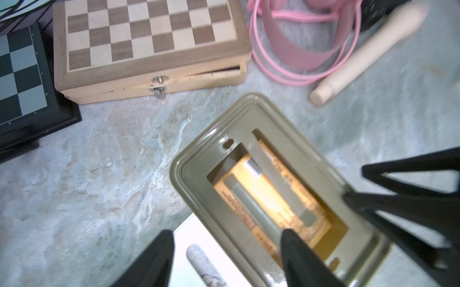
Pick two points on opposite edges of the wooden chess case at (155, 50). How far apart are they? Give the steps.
Actual span ≈ 28.8 cm
Edge pixels: (54, 52), (251, 49)
Apparent span = √((251 - 54)² + (52 - 49)²) = 197 px
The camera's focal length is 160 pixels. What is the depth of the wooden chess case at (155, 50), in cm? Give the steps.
Distance = focal length · actual span / apparent span = 160 · 28.8 / 197 = 23.4 cm
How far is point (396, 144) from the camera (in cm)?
25.8
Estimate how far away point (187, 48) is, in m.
0.236
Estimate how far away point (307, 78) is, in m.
0.251
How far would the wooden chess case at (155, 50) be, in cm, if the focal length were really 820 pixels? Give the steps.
Distance = focal length · actual span / apparent span = 820 · 28.8 / 197 = 119.9 cm
